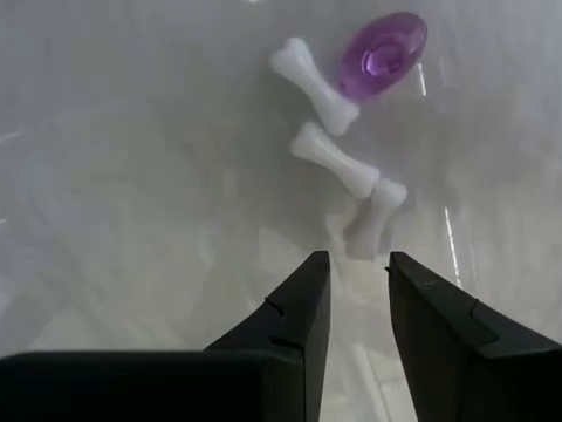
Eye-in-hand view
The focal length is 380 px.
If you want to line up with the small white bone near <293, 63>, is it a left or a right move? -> Left.
